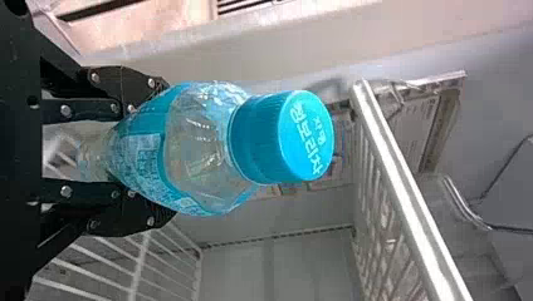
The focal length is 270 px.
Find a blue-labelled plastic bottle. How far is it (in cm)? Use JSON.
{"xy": [214, 141], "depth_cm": 10.4}
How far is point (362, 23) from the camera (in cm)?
20.7
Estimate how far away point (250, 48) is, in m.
0.219
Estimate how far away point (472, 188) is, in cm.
39.0
